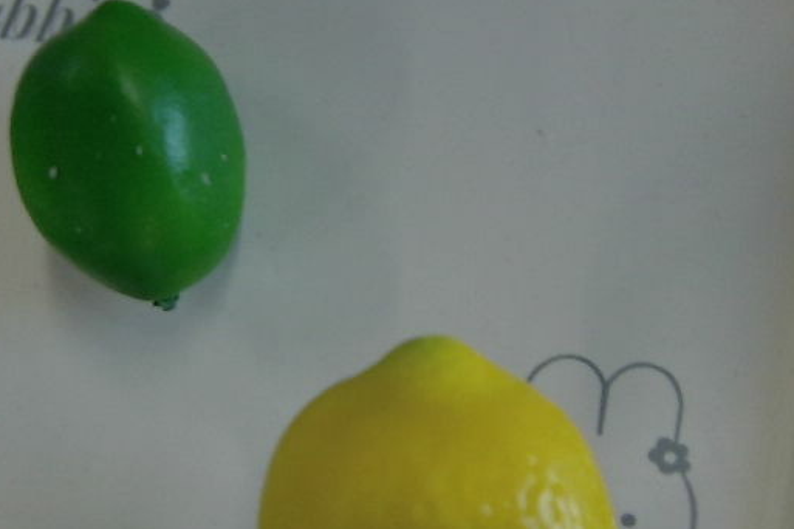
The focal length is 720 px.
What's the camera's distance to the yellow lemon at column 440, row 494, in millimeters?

126 millimeters

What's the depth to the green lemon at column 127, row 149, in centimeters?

15.7 centimeters

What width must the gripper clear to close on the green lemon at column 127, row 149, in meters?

0.064 meters

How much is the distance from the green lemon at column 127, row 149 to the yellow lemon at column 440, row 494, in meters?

0.098 meters

